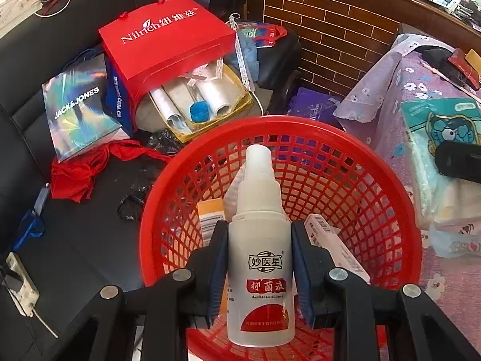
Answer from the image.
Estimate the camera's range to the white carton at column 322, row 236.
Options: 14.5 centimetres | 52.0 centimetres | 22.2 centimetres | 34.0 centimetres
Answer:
22.2 centimetres
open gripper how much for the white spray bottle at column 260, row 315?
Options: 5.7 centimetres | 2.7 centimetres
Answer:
2.7 centimetres
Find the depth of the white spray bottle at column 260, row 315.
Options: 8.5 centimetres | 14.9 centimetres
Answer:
8.5 centimetres
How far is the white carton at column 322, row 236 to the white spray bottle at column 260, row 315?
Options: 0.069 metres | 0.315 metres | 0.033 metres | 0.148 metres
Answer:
0.148 metres
